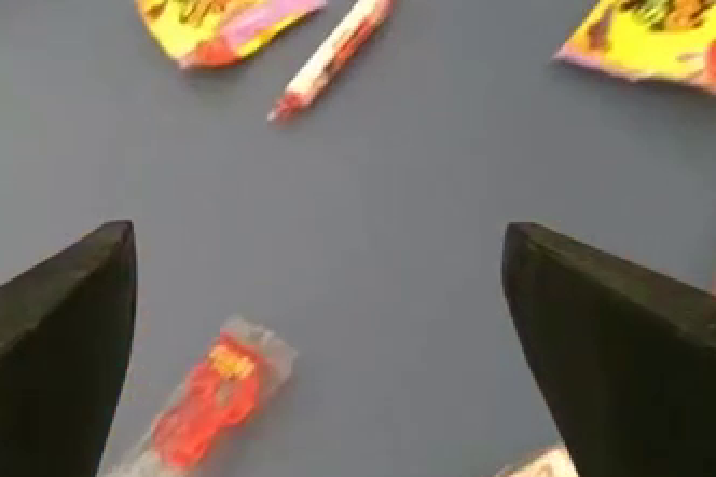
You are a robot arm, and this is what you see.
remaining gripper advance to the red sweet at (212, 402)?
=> Around 94 mm to go.
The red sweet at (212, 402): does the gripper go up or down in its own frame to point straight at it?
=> Move the gripper down.
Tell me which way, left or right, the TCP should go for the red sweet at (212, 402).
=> left
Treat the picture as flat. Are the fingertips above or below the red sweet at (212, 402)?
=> The fingertips appear above the red sweet at (212, 402) in the picture.
